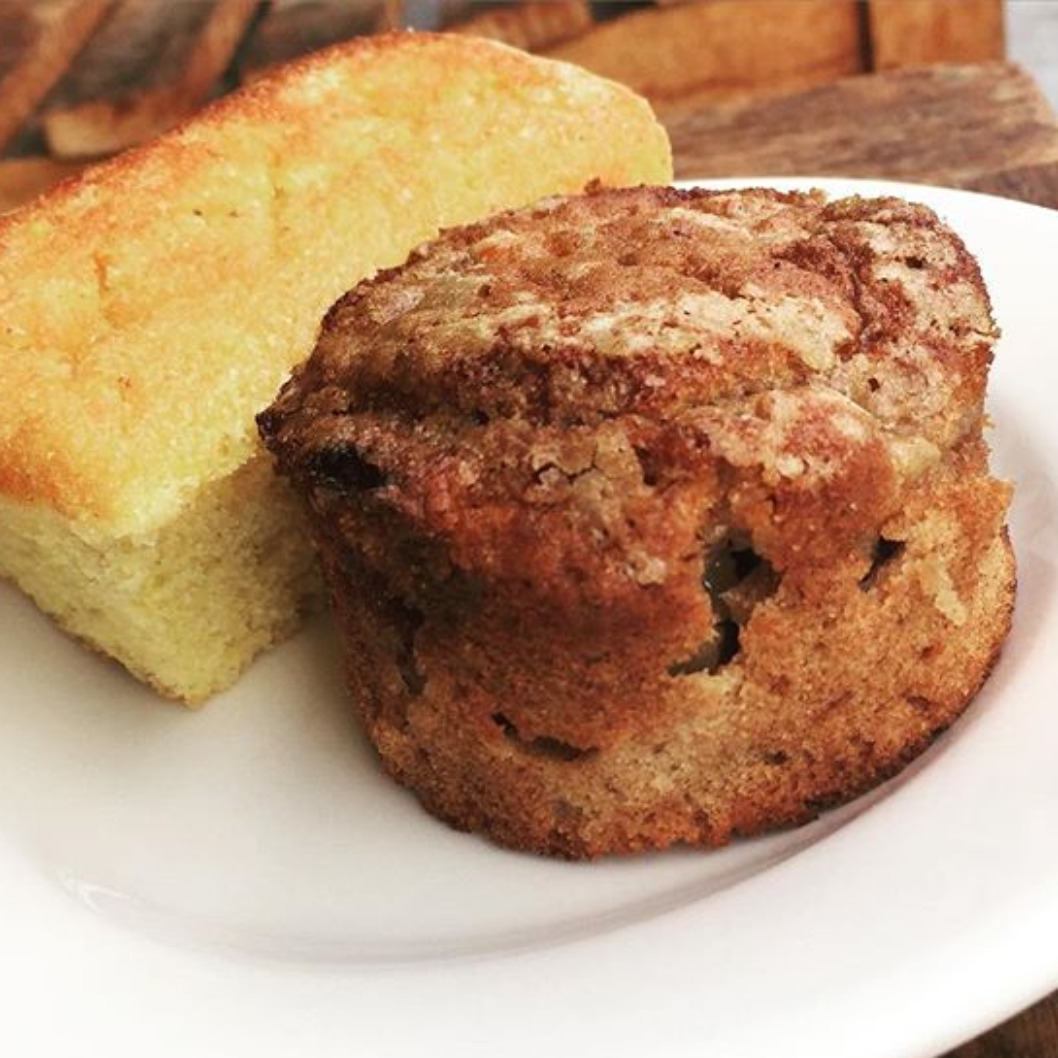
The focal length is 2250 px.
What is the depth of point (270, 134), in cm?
30.2
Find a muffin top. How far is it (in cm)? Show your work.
Pixel: (645, 385)
Edge pixels: (266, 437), (994, 332)
Size in pixels = √((994 - 266)² + (437 - 332)²) = 736 px
Actual size ≈ 7.6 cm
Depth = focal length × actual size / size in pixels = 2250 × 7.6 / 736 = 23.2 cm
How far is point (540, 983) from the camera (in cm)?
21.8
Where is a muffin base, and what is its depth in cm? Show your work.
Pixel: (717, 721)
Edge pixels: (391, 773), (1008, 628)
Size in pixels = √((1008 - 391)² + (773 - 628)²) = 634 px
Actual size ≈ 6.7 cm
Depth = focal length × actual size / size in pixels = 2250 × 6.7 / 634 = 23.8 cm
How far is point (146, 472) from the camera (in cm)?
25.3
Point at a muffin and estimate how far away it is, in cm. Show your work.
Pixel: (657, 507)
Edge pixels: (330, 595), (983, 426)
Size in pixels = √((983 - 330)² + (595 - 426)²) = 675 px
Actual size ≈ 7.0 cm
Depth = focal length × actual size / size in pixels = 2250 × 7.0 / 675 = 23.3 cm
